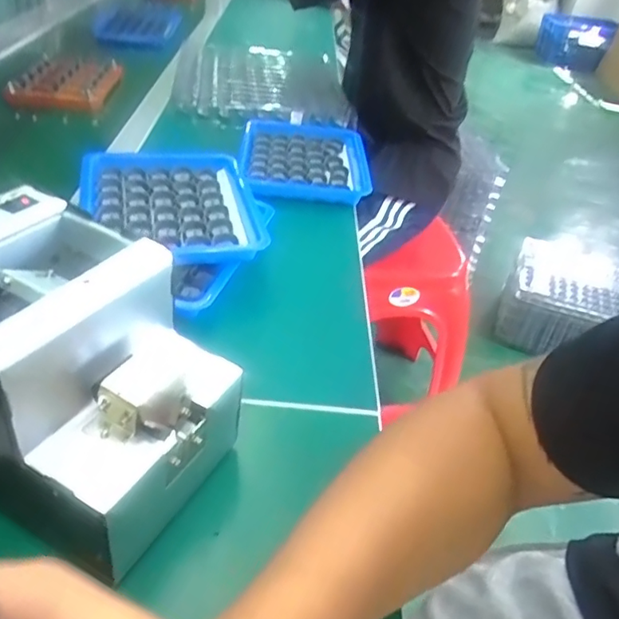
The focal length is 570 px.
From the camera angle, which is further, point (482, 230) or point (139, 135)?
point (482, 230)

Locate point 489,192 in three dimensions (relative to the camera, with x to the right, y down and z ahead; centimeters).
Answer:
(53.7, -34.9, 168.7)

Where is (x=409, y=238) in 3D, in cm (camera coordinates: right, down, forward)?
(18.8, -13.4, 106.2)

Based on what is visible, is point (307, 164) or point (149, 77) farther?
point (149, 77)

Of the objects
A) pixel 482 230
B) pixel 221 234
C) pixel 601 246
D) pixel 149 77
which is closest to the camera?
pixel 221 234

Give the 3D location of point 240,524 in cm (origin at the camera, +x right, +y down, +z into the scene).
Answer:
(-4.5, 13.9, 36.7)

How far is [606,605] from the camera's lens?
1.329 feet

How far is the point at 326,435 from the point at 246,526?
3.86 inches

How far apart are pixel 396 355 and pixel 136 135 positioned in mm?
1005

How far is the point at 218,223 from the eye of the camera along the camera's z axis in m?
0.588

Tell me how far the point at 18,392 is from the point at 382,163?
0.929 m

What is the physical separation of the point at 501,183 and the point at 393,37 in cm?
87.5

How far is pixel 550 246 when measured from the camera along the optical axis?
1882mm

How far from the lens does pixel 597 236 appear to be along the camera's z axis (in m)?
2.337

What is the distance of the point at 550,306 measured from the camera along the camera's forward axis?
5.310 feet

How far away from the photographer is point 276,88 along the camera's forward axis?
3.476 feet

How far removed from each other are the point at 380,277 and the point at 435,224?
0.482 feet

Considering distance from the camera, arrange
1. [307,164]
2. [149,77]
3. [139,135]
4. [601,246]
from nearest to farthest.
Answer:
[307,164]
[139,135]
[149,77]
[601,246]

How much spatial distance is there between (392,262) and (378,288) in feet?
0.192

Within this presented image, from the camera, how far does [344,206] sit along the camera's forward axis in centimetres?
73.0

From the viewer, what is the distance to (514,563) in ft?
1.623

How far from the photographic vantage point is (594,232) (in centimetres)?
235.5

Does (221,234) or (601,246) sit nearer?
(221,234)
